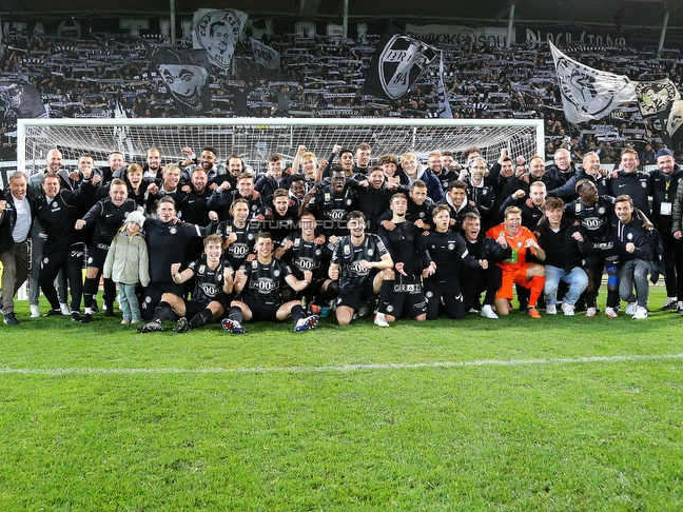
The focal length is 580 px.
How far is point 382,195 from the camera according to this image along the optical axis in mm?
7016

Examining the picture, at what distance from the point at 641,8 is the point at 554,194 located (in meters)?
14.6

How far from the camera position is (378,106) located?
56.3ft

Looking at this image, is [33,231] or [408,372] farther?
[33,231]

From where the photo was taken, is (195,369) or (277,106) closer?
(195,369)

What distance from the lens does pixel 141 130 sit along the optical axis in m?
10.6

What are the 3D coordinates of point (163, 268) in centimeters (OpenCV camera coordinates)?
(-200, 13, 644)

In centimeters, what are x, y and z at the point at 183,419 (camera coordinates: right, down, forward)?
(-88, 91, 324)

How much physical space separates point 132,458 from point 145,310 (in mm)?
4067

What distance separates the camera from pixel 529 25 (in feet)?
61.5

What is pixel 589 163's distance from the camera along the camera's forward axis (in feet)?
24.6

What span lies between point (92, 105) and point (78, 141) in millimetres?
6382

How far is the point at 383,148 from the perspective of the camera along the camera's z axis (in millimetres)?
12068

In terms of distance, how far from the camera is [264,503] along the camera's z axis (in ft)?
7.73

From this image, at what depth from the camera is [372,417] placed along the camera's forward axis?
3328 mm

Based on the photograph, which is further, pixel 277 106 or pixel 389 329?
pixel 277 106

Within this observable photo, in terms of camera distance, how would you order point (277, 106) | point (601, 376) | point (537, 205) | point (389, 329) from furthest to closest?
point (277, 106) > point (537, 205) > point (389, 329) > point (601, 376)

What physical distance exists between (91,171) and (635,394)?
624cm

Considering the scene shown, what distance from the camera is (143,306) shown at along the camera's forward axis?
6622 millimetres

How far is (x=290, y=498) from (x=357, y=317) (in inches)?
176

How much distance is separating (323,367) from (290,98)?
13.9 meters

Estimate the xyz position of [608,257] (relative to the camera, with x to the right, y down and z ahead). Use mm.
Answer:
(3173, 8, 7165)

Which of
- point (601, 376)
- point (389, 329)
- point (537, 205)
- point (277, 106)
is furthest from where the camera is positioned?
point (277, 106)
